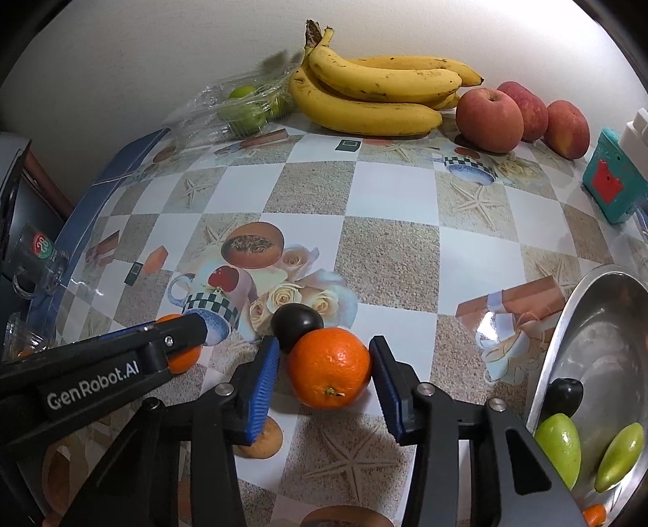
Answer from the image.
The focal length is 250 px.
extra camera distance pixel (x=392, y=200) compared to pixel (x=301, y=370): 7.7 centimeters
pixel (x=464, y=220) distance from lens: 15.8 centimeters
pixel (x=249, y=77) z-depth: 30.6 centimeters
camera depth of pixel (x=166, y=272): 18.6 centimeters
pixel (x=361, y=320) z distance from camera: 13.9 centimeters
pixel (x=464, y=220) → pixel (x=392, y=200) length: 5.6 centimeters
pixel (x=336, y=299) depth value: 14.8 centimeters
